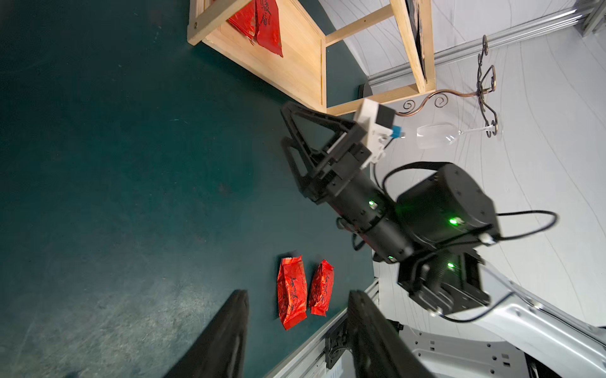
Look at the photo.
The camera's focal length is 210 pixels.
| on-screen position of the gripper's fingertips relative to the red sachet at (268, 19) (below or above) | Below. |
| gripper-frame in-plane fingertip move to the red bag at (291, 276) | Left: 0.013 m / down: 0.200 m. |
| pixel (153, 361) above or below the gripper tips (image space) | Below. |
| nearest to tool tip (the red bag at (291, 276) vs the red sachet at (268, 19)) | The red bag. |
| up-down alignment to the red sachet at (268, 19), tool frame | Up: 0.144 m. |
